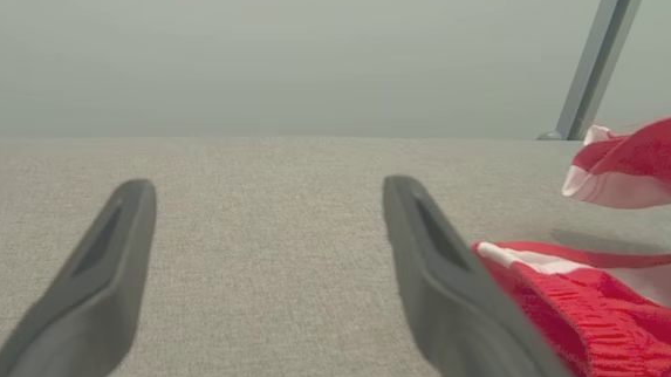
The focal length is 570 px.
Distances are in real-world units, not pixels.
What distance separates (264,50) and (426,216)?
2.174 ft

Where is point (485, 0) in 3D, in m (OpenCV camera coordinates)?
(0.197, -0.248, 0.767)

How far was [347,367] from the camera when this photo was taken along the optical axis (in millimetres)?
262

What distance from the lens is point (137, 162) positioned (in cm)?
39.6

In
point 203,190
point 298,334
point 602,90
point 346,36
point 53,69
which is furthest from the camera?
point 602,90

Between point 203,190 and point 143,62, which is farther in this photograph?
point 143,62

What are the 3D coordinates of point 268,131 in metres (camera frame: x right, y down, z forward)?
(-0.092, -0.078, 0.784)

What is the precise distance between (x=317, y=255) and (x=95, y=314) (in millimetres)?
256

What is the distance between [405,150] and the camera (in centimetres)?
47.5

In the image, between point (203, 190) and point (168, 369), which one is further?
point (203, 190)

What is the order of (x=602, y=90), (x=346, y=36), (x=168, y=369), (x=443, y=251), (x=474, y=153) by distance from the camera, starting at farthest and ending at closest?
(x=602, y=90)
(x=346, y=36)
(x=474, y=153)
(x=168, y=369)
(x=443, y=251)

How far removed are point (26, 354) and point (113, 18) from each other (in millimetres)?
669

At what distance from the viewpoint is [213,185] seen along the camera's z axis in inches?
14.94

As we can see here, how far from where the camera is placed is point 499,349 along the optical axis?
0.242 ft

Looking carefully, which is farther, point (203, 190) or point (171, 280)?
point (203, 190)

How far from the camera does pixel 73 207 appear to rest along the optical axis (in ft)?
1.10

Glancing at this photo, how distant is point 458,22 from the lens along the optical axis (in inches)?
30.45

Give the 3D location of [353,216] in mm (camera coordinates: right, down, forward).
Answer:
(10, 17, 369)

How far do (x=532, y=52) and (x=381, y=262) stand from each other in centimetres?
60.3

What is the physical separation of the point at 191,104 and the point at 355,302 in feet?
1.67

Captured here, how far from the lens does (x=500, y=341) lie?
2.93 inches

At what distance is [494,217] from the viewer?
389 millimetres

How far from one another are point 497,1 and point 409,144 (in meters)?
0.39
